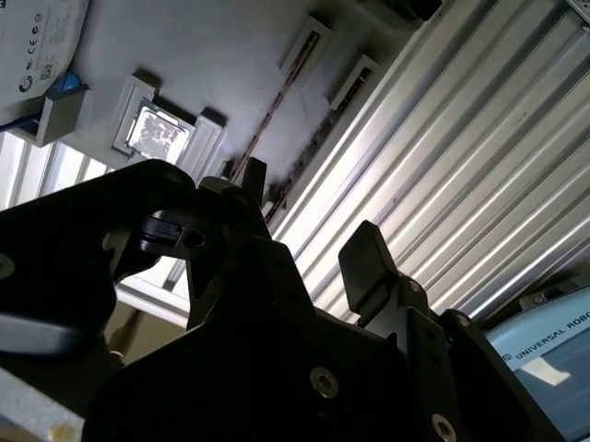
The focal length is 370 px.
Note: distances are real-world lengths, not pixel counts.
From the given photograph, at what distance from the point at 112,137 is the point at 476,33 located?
0.24 meters

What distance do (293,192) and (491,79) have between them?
0.501 feet

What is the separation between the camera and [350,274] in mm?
143

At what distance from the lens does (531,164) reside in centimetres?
26.6

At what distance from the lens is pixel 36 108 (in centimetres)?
21.2

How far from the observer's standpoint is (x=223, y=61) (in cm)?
22.7

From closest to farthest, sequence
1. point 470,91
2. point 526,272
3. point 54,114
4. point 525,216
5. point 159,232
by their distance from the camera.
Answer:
point 159,232, point 54,114, point 470,91, point 525,216, point 526,272

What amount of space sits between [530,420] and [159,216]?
98 mm

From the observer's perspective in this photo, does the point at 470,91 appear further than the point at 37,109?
Yes

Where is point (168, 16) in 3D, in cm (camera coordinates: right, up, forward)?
(-7.4, 12.1, 21.4)

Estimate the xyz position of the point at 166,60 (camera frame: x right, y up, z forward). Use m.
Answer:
(-0.080, 0.100, 0.226)

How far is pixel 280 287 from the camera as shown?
0.268 ft

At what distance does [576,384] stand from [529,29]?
32.0 cm

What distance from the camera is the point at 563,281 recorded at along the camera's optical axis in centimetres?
31.1

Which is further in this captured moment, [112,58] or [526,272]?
[526,272]

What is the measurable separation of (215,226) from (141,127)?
166mm

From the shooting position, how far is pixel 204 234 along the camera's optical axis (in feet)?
0.33

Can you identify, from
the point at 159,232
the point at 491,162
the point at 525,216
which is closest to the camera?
the point at 159,232

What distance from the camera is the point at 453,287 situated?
0.33 m

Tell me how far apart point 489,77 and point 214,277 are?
0.23 meters

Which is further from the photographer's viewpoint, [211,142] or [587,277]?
[587,277]

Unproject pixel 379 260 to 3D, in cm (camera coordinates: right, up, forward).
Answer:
(3.0, -1.4, 13.0)

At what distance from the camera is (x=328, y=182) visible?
275 millimetres
